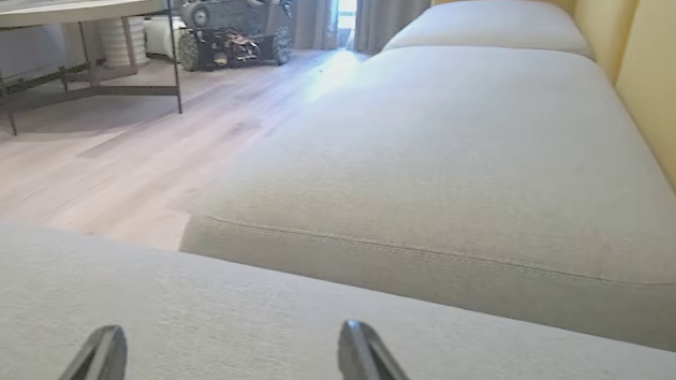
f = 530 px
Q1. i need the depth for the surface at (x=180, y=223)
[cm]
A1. 139.0

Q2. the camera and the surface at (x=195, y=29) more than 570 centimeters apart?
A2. no

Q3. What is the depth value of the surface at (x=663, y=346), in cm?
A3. 53.6

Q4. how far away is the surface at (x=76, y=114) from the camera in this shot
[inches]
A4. 94.5

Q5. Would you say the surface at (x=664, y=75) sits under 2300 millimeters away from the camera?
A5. yes

